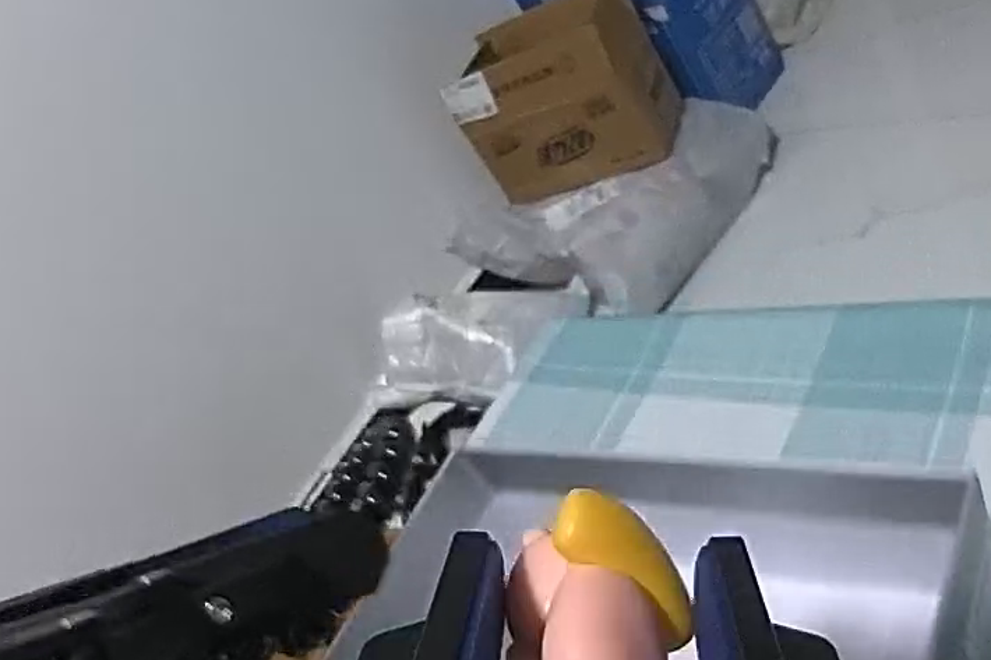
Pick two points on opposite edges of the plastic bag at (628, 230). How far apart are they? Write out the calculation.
Real span ≈ 38.6 cm
Opposite edges: (531, 281), (771, 156)
Span in the image = √((771 - 531)² + (281 - 156)²) = 271 px
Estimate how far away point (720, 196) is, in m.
1.153
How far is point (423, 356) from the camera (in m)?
1.121
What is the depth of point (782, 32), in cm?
146.5
